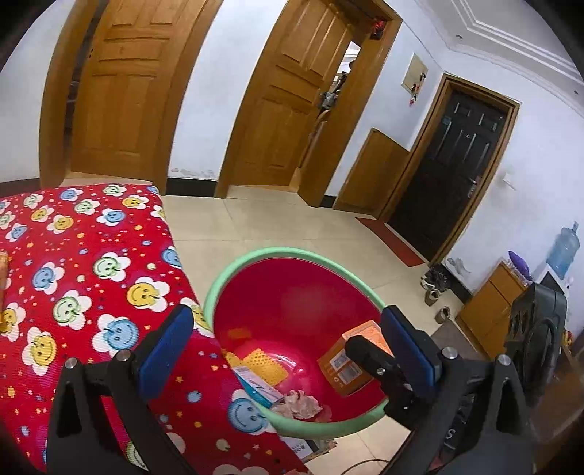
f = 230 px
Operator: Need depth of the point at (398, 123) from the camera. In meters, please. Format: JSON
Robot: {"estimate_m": 1.8}
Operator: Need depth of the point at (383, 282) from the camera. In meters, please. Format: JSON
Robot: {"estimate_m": 1.4}
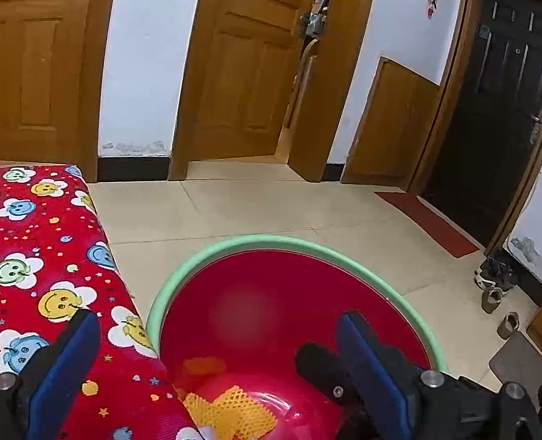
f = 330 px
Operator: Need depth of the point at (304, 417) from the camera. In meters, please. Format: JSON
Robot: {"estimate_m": 0.4}
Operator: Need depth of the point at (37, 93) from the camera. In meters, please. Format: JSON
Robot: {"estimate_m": 1.2}
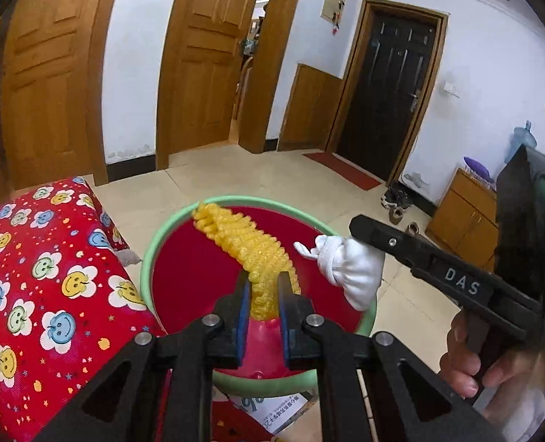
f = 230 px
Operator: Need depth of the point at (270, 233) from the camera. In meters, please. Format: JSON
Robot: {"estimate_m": 0.3}
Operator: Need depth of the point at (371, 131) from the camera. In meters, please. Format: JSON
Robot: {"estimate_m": 2.1}
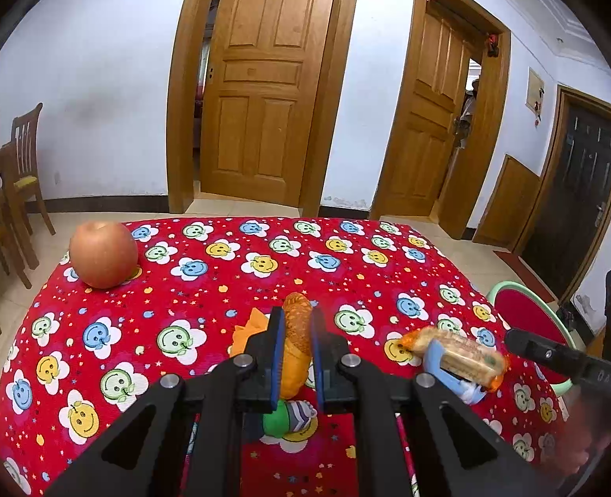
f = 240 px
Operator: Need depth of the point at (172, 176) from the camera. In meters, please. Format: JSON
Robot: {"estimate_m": 1.3}
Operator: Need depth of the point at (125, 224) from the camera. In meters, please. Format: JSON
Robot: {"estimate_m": 0.3}
